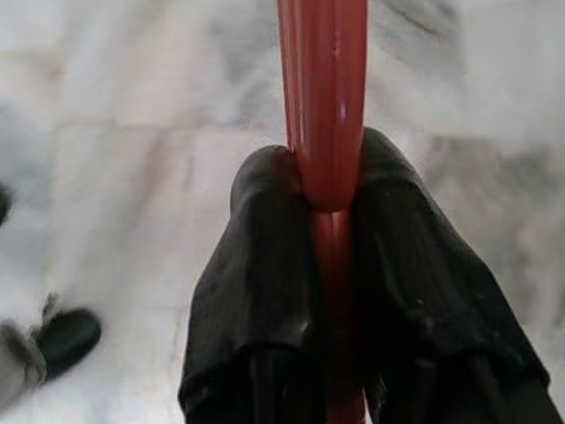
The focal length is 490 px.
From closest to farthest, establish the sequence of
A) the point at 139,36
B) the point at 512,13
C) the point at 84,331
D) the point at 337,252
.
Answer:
the point at 337,252 < the point at 84,331 < the point at 139,36 < the point at 512,13

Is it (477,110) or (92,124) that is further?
(477,110)

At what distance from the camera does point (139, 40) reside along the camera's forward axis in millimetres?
787

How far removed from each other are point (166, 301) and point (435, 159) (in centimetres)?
49.3

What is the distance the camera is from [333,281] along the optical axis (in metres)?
0.071

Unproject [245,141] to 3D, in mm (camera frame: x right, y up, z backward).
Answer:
(-61, 113, -763)

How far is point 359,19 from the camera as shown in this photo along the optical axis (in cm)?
6.1

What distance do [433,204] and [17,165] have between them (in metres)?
0.758

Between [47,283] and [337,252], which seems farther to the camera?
[47,283]

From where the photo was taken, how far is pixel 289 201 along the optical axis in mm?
68

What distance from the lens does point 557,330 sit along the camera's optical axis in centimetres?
79.8

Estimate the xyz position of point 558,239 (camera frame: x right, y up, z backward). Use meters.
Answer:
(0.472, -0.046, -0.836)

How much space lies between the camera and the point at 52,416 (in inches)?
25.60

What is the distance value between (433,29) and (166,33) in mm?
471

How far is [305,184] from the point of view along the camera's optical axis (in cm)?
7.2

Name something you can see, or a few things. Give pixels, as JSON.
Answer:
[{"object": "red hanger", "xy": [321, 42]}]

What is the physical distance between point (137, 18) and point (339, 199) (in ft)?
2.751

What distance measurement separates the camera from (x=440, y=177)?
81.3cm
